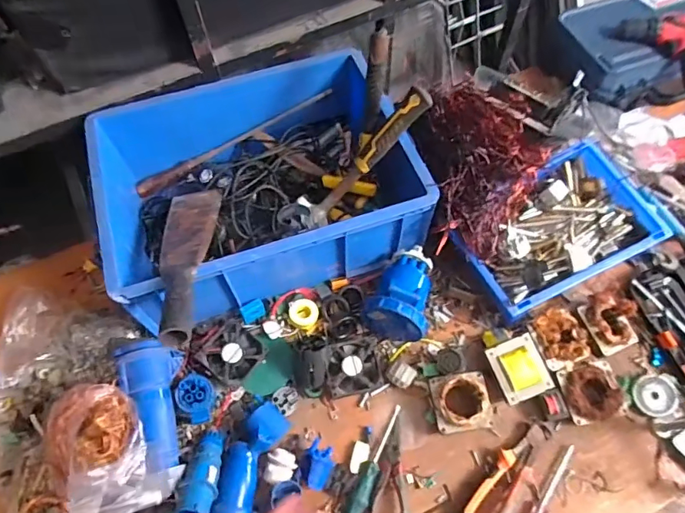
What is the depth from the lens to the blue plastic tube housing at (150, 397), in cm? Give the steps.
Edge pixels: (146, 339), (165, 469)
Real size across the line of sight ≈ 18.6 cm
Apparent size = sqrt((165 - 146)^2 + (469 - 339)^2) = 131 px
Focal length ≈ 480 px
Depth = focal length * real size / apparent size = 480 * 18.6 / 131 = 68.2 cm
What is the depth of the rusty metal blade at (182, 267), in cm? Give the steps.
Edge pixels: (199, 191), (164, 344)
Real size across the line of sight ≈ 22.6 cm
Apparent size = sqrt((199 - 164)^2 + (344 - 191)^2) = 157 px
Depth = focal length * real size / apparent size = 480 * 22.6 / 157 = 69.1 cm
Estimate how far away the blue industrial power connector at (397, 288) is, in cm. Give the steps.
Edge pixels: (400, 251), (400, 341)
Real size across the line of sight ≈ 14.5 cm
Apparent size = 341 - 251 = 90 px
Depth = focal length * real size / apparent size = 480 * 14.5 / 90 = 77.3 cm
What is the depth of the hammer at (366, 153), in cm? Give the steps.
Edge pixels: (291, 228), (431, 97)
Real size across the line of sight ≈ 30.9 cm
Apparent size = sqrt((431 - 291)^2 + (228 - 97)^2) = 192 px
Depth = focal length * real size / apparent size = 480 * 30.9 / 192 = 77.2 cm
